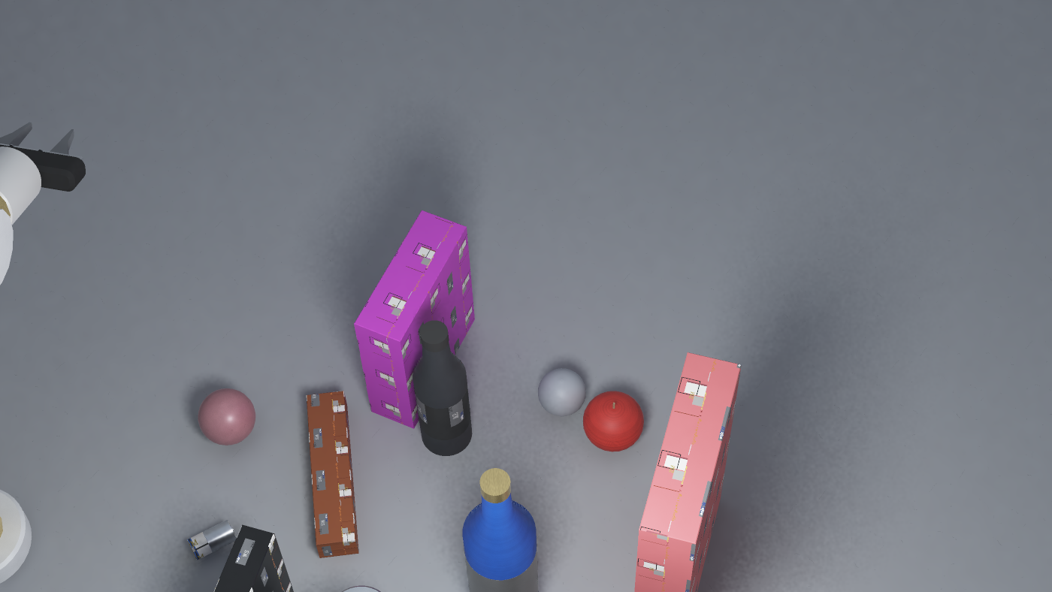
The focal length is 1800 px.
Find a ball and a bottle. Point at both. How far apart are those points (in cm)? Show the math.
Ball: at (561, 392), depth ≈ 208.7 cm
Bottle: at (500, 540), depth ≈ 180.8 cm
Gap across the image ≈ 15.0 cm
Depth gap = 208.7 - 180.8 = 27.9 cm
Total distance = sqrt(gap across the image^2 + depth gap^2) = sqrt(15.0^2 + 27.9^2) = 31.7 cm
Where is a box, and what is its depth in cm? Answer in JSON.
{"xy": [687, 478], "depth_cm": 174.1}
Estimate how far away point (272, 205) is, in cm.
230.4
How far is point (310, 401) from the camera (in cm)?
210.6
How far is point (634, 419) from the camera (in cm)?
206.2
